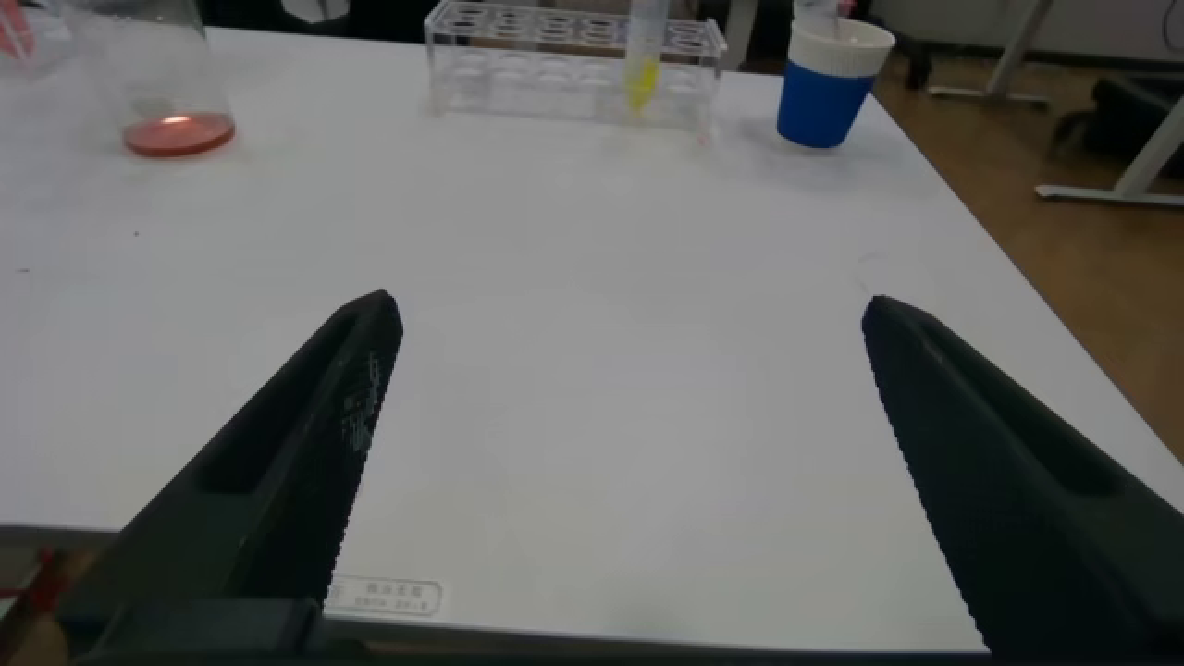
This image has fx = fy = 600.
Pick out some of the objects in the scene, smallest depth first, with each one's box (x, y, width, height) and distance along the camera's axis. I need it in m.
- glass beaker: [67, 0, 168, 157]; 0.380 m
- blue and white paper cup: [777, 18, 118, 130]; 0.456 m
- clear plastic test tube: [623, 0, 47, 115]; 0.491 m
- clear plastic tube rack: [426, 0, 301, 139]; 0.574 m

